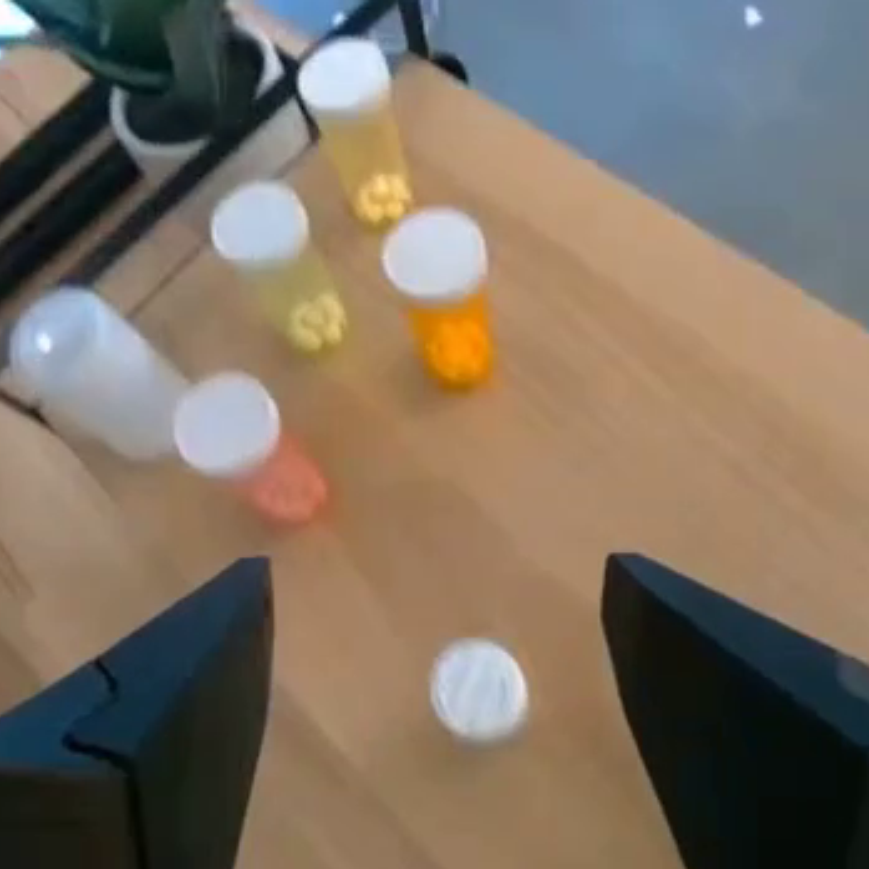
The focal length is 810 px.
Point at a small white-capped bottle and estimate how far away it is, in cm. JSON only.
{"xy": [481, 690], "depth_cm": 16.1}
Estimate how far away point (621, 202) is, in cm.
27.5
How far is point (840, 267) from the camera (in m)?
1.293
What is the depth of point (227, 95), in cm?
42.3
